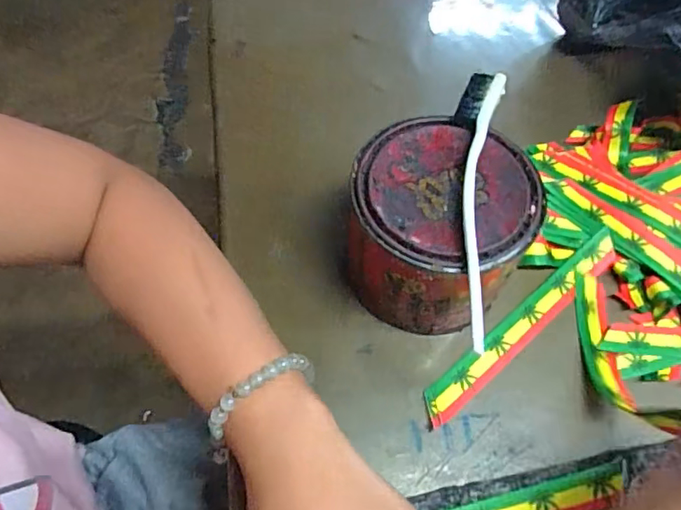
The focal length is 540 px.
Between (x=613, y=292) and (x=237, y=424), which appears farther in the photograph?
(x=613, y=292)

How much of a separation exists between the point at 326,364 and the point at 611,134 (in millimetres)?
280

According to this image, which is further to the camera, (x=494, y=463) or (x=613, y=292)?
(x=613, y=292)

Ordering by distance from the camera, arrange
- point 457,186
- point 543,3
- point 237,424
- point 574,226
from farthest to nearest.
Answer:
point 543,3 > point 574,226 > point 457,186 > point 237,424

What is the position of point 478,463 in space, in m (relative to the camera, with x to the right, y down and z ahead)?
(0.078, 0.118, 0.303)

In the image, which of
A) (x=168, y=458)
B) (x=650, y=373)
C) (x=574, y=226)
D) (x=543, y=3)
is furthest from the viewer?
(x=543, y=3)

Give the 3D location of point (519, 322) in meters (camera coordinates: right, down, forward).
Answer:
(0.115, 0.043, 0.345)

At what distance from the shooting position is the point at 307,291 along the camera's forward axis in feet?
1.192

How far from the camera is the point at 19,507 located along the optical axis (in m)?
0.216

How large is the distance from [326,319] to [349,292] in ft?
0.079

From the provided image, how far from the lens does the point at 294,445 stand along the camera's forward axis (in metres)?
0.254

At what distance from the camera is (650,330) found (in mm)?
343

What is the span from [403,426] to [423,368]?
0.037 m

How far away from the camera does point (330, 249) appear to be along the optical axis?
14.55 inches

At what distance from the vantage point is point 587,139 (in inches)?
16.41

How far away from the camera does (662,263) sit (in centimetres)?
35.8

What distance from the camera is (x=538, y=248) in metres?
0.356

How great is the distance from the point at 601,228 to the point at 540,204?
4.39 inches

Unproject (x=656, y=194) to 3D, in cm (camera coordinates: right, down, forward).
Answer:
(22.8, -4.4, 38.8)

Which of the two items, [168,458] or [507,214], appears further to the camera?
[168,458]

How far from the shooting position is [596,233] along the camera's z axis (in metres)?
0.371

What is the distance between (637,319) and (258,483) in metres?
0.259

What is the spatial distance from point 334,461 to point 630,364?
0.663ft
